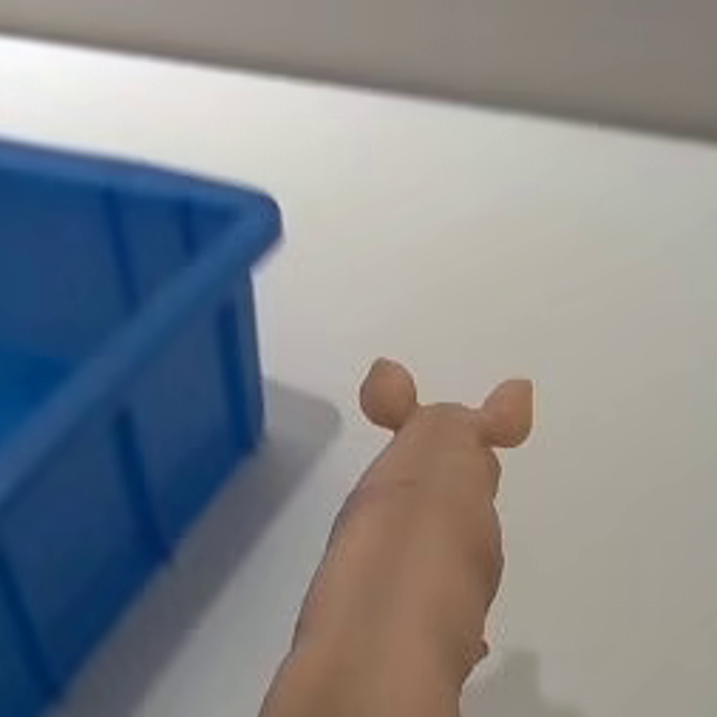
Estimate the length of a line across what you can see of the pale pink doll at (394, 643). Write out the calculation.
Real size ≈ 2.8 cm
Endpoints: (295, 624), (481, 661)
Size in pixels = √((481 - 295)² + (661 - 624)²) = 190 px
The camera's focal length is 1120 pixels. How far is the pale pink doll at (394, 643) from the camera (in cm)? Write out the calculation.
Distance from the camera = focal length × real size / size in pixels = 1120 × 2.8 / 190 = 16.5 cm
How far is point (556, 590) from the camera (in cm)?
27.9
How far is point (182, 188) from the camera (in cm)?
29.2
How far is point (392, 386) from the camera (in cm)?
19.8
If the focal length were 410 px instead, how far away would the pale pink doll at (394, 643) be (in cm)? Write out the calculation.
Distance from the camera = focal length × real size / size in pixels = 410 × 2.8 / 190 = 6.0 cm
